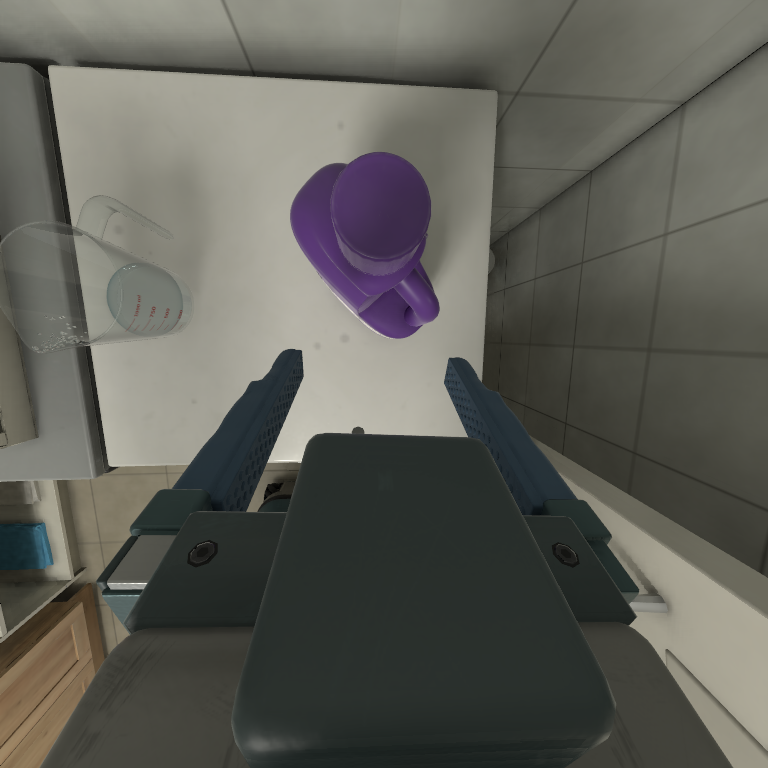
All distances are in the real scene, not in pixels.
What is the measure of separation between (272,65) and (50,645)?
2.04m

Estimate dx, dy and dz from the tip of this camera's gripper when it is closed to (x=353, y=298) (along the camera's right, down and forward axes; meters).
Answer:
(-0.022, -0.064, 0.085)

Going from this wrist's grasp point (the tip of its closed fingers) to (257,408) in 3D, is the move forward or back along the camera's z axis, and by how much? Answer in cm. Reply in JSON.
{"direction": "back", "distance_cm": 6.0}

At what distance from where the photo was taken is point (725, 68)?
42.0cm

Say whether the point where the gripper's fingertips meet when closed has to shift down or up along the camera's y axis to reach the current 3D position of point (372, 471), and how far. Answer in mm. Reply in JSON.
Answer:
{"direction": "down", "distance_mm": 22}

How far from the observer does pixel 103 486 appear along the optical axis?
1.33 metres

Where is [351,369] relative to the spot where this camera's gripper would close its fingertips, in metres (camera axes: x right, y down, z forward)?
(-0.047, -0.013, 0.298)

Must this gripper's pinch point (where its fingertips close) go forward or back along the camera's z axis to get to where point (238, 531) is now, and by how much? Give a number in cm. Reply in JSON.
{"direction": "back", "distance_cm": 11.2}

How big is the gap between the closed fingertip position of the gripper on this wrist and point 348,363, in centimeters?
30.1

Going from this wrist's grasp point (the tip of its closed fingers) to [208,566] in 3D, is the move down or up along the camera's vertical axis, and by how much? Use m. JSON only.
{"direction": "down", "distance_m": 0.041}

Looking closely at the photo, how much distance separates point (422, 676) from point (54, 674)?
210.4 cm

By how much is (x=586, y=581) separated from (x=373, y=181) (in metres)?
0.19

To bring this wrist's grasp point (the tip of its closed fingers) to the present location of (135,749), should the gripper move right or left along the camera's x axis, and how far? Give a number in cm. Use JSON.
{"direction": "left", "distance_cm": 2.3}

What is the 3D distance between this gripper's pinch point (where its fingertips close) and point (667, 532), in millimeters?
341

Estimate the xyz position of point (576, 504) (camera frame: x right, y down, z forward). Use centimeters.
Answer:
(5.1, 3.2, 7.9)

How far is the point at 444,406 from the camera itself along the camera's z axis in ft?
1.59

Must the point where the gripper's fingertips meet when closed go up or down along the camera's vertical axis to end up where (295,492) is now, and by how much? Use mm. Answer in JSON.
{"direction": "down", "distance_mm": 24}

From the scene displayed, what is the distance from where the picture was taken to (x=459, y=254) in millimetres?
449

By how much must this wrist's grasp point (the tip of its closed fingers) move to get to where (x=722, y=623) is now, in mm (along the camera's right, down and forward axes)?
(275, 201, 68)

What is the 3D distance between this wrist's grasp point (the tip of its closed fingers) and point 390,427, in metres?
0.33
